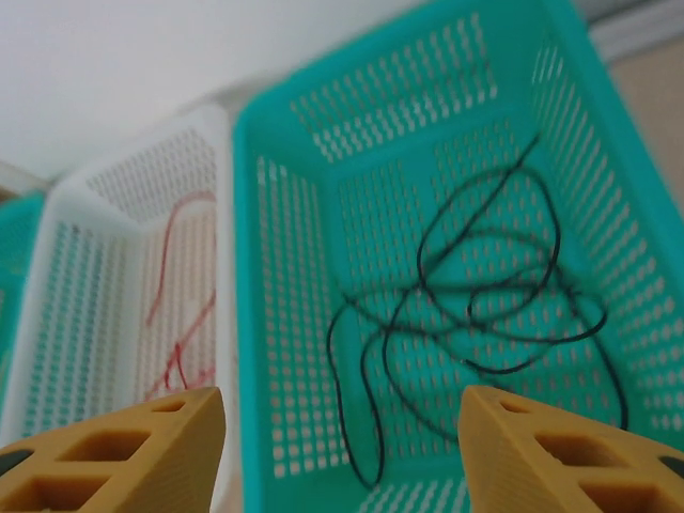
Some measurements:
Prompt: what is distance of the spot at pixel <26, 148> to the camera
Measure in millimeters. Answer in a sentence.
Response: Relative to the camera, the spot at pixel <26, 148> sits at a depth of 541 millimeters.

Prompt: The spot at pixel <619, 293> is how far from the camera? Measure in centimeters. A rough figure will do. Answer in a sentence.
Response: The distance between the lens and the spot at pixel <619, 293> is 26 centimeters.

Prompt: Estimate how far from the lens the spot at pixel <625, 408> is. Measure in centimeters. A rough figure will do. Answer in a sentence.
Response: The camera sees the spot at pixel <625, 408> at a depth of 26 centimeters.

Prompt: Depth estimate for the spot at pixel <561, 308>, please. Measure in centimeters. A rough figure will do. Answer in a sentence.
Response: The spot at pixel <561, 308> has a depth from the camera of 30 centimeters.

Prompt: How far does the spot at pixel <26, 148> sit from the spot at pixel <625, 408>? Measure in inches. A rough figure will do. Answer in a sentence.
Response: Between the spot at pixel <625, 408> and the spot at pixel <26, 148>, the distance is 27 inches.

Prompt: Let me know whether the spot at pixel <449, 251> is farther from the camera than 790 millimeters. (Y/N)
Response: N

